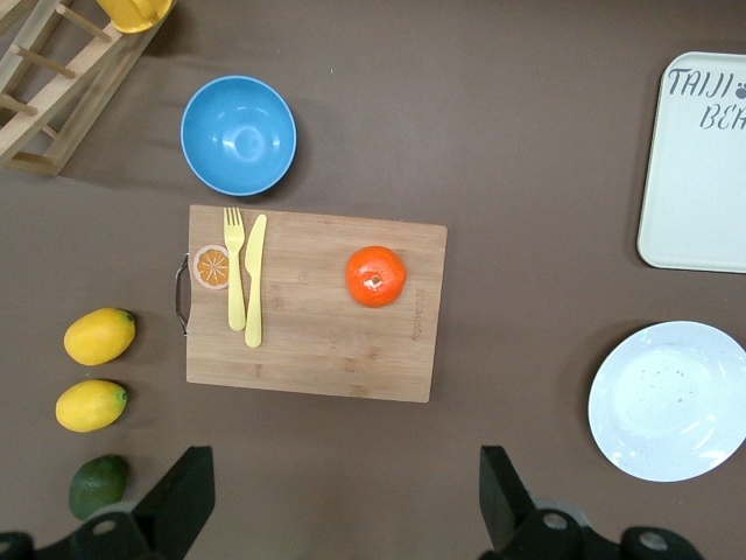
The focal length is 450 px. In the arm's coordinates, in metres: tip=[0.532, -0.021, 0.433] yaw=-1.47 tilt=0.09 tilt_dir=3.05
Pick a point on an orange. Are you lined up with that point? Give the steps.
Orange: pixel (377, 275)
Spot straight below the gripper: (373, 280)
Offset right in the picture ≈ 0.005 m
Offset up in the picture ≈ 0.006 m
Picture right, in the arm's axes = (cos(yaw), sin(yaw)) = (cos(-1.47), sin(-1.47)) = (0.101, -0.995)
Picture up, in the arm's axes = (-sin(yaw), cos(yaw)) = (0.995, 0.101)
Move = offset right × picture right + offset up × picture up = 0.005 × (0.101, -0.995) + 0.006 × (0.995, 0.101) = (0.006, -0.004) m
Goal = tip + move = (0.532, -0.021) + (0.006, -0.004) = (0.538, -0.025) m
Distance to move = √(0.006² + (-0.004)²) = 0.007 m
Lined up (within 0.02 m)? 0.007 < 0.02, so yes
